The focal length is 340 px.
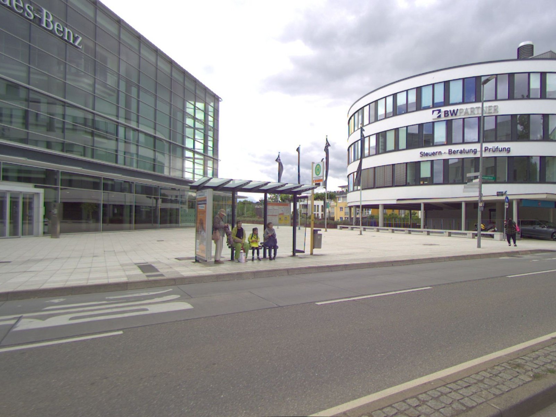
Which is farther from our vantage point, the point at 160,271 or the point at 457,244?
the point at 457,244

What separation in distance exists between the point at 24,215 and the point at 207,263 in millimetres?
17163

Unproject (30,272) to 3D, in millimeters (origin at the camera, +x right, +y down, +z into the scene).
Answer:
(-6087, 1524, 8897)

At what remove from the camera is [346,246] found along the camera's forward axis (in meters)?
16.1

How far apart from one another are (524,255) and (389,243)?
607 cm

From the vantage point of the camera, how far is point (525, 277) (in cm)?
819

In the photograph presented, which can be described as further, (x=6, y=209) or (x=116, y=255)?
(x=6, y=209)

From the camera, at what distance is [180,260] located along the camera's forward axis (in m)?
11.1

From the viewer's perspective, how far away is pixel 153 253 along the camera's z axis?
44.9 ft

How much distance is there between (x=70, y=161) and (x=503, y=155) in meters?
35.3

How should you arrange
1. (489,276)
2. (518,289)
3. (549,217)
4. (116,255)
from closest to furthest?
(518,289) < (489,276) < (116,255) < (549,217)

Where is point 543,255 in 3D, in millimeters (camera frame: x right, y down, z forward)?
(10693, 1823, 13015)

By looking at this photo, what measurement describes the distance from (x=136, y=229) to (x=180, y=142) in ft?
38.2

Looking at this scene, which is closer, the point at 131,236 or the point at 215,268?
the point at 215,268

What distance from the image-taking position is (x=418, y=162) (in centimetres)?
3380

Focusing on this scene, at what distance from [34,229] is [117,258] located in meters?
12.7

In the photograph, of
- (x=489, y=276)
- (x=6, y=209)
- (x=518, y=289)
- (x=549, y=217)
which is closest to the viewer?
(x=518, y=289)

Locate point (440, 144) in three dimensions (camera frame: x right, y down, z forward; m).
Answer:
(15.86, -6.03, 32.28)

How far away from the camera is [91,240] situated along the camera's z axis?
18.9 m

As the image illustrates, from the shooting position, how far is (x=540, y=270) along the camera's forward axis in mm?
9277

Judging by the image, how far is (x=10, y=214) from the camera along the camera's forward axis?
2185 centimetres

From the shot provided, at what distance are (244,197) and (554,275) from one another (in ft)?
229

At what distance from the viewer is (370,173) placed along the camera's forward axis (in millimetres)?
38726
